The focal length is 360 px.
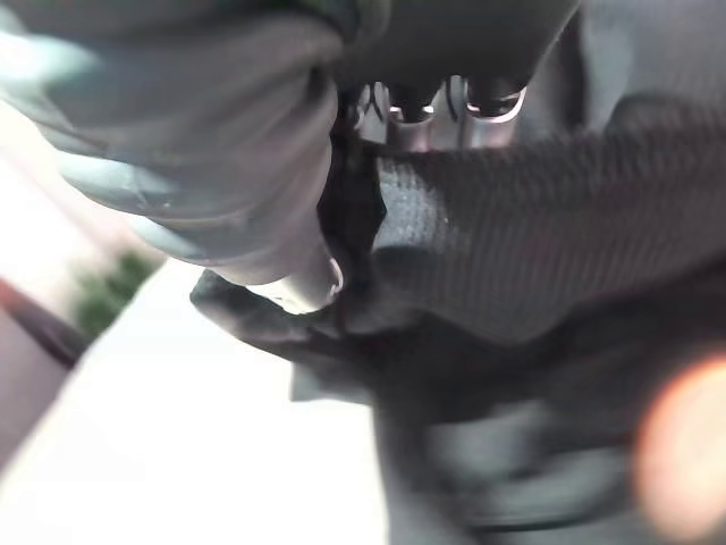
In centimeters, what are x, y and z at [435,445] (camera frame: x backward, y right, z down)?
(-10.1, 2.4, 4.5)

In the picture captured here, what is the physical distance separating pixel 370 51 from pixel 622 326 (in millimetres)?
96

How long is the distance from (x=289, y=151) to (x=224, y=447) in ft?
0.976

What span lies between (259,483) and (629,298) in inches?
9.71

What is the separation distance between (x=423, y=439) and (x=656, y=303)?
0.237 feet

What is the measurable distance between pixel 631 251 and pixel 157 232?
0.104 m

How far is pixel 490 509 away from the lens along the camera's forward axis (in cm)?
10.0

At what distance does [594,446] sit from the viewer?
0.298 ft

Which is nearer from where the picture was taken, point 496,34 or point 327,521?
point 496,34

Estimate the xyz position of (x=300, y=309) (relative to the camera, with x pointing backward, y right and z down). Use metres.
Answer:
(-0.089, -0.013, 0.005)

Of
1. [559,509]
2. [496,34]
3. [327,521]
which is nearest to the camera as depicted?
[496,34]

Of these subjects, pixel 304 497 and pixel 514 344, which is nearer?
pixel 514 344

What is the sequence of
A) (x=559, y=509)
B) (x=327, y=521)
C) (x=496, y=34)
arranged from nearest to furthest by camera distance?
(x=496, y=34)
(x=559, y=509)
(x=327, y=521)

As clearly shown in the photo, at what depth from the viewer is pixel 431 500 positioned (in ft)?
0.342

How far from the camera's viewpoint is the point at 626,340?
100mm

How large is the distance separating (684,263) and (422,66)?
7.9 cm

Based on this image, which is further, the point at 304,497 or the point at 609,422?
the point at 304,497

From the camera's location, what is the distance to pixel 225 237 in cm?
6.2

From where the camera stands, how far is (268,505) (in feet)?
0.765

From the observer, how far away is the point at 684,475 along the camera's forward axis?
95 mm

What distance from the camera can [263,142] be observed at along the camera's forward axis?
0.052 m

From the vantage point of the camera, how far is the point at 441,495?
103mm

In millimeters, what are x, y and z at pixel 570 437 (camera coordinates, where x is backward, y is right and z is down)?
(-91, 55, 38)
